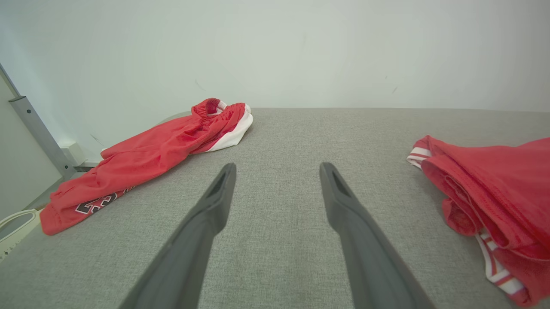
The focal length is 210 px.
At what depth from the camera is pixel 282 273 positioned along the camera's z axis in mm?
180

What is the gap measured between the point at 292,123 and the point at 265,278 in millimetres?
274

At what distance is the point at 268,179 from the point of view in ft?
0.858

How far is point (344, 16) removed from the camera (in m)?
0.511

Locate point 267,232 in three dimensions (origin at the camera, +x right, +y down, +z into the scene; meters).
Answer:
(-0.007, 0.070, 0.207)

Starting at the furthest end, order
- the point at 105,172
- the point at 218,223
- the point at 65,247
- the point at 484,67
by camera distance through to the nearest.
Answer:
the point at 484,67 → the point at 105,172 → the point at 65,247 → the point at 218,223

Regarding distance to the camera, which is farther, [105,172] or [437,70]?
[437,70]

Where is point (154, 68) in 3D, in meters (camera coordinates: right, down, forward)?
(-0.351, -0.281, 0.606)

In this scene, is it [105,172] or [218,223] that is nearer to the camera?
[218,223]

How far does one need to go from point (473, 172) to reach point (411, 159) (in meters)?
0.076

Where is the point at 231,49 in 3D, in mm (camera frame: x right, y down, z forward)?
(-114, -312, 569)

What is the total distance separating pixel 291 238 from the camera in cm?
20.1

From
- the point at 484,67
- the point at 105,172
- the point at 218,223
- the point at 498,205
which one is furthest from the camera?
the point at 484,67

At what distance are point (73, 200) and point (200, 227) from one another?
26.7 cm

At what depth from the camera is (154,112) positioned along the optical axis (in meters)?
0.681

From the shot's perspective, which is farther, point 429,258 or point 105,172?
point 105,172

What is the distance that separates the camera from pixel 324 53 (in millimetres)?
558

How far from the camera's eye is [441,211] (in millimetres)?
212

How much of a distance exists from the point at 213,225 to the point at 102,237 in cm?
21.4

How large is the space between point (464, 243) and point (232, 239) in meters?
0.220

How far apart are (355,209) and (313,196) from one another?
0.159 meters

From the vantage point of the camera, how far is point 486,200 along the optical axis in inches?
6.94

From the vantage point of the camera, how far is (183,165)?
29.5cm
